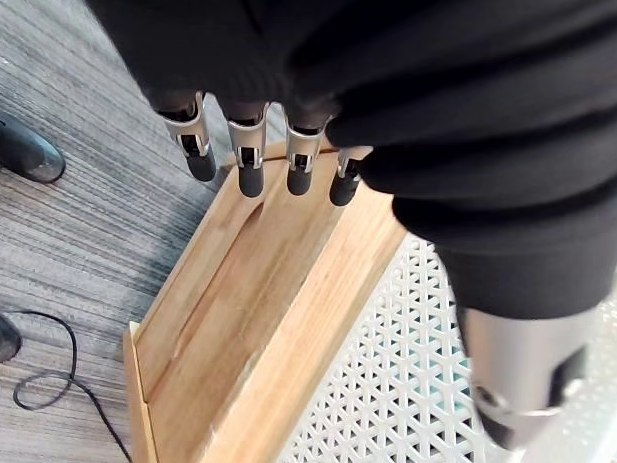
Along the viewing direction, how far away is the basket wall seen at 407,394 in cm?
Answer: It's 19.9cm away.
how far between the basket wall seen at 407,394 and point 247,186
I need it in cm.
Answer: 17.3cm
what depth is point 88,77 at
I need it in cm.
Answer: I'd estimate 49.3cm.
